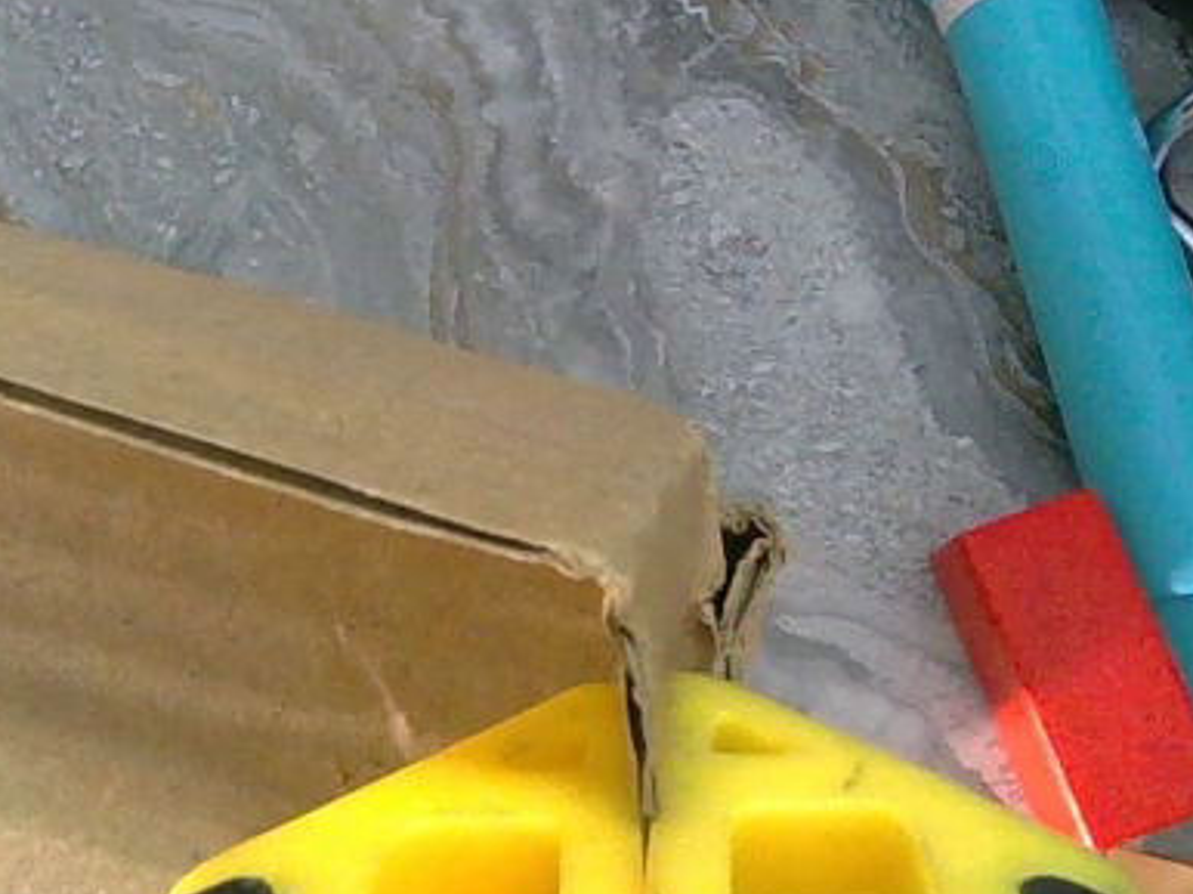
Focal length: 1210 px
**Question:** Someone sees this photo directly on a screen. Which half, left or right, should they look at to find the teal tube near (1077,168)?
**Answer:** Right

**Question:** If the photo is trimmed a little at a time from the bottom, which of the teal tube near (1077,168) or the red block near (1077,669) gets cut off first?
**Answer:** The red block

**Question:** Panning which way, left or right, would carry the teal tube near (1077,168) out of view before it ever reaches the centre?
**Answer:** Left

